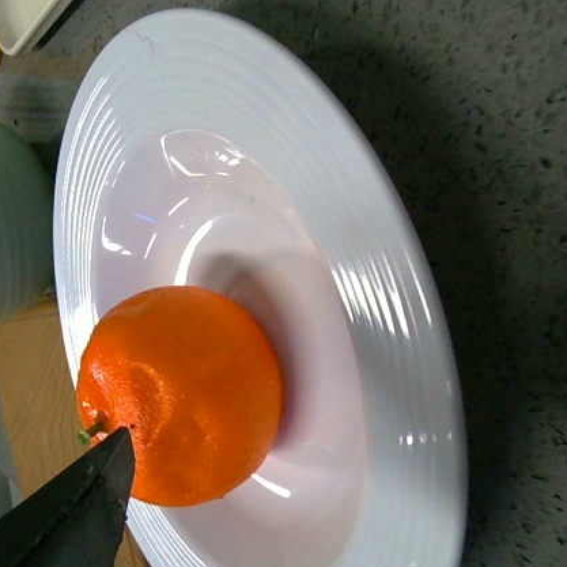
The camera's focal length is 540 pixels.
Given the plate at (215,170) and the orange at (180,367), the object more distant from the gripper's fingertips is the plate.
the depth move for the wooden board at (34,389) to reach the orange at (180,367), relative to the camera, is closer
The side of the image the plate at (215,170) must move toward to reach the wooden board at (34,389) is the left.
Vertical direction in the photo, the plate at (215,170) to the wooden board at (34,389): down.
